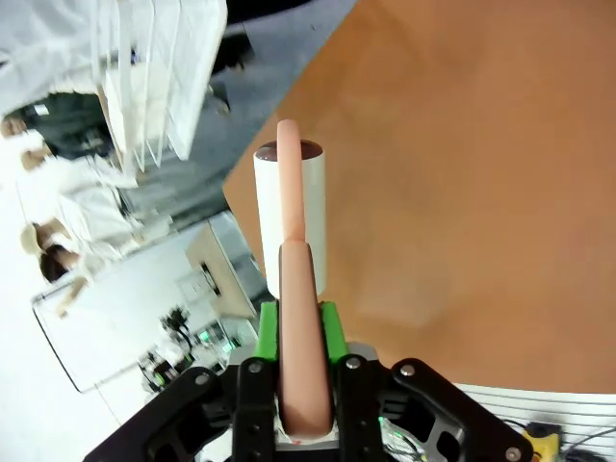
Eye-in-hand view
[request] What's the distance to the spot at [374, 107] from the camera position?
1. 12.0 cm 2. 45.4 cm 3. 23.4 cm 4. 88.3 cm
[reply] 2
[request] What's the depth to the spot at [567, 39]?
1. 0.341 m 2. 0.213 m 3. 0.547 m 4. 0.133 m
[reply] 2
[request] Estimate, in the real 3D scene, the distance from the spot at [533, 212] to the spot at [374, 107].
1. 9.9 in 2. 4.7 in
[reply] 1
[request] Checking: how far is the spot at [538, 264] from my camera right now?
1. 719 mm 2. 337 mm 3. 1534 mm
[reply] 2
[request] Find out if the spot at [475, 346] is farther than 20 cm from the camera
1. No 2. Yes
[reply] 2
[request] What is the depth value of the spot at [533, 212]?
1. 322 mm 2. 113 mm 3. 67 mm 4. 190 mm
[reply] 1
